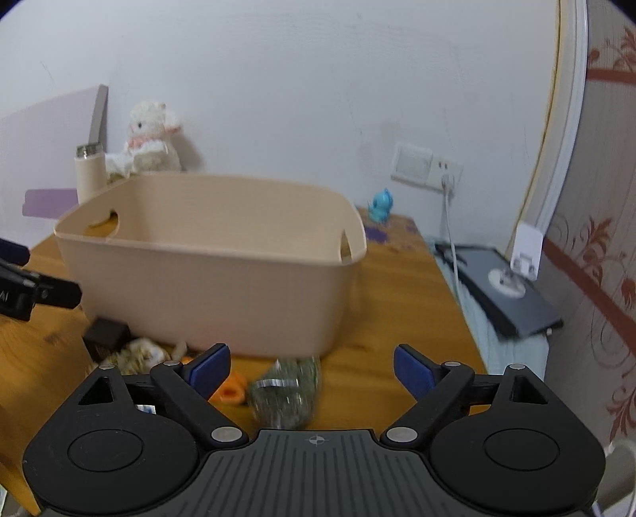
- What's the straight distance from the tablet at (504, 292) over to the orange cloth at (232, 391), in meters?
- It comes to 0.56 meters.
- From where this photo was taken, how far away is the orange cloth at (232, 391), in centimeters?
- About 21 centimeters.
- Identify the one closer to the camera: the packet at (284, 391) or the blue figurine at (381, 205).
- The packet is nearer the lens.
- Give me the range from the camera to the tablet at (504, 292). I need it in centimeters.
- It's about 53 centimeters away.
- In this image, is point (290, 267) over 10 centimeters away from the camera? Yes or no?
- Yes.
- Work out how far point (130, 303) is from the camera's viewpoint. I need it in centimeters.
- About 22 centimeters from the camera.
